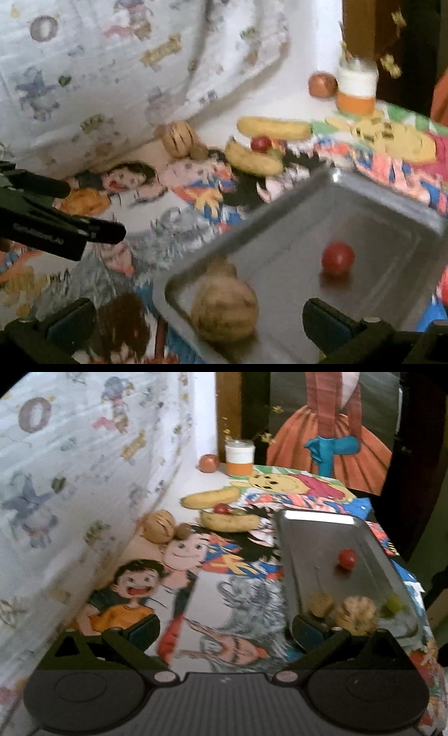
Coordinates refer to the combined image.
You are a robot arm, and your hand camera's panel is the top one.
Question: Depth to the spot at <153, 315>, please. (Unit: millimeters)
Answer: 259 mm from the camera.

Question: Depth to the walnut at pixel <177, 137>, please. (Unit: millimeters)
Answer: 469 mm from the camera.

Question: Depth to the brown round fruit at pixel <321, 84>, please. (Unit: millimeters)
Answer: 669 mm from the camera.

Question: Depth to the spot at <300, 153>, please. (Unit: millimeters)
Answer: 492 mm from the camera.

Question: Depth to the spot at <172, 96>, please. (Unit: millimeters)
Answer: 491 mm from the camera.

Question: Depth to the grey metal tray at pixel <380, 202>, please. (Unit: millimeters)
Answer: 373 mm from the camera.

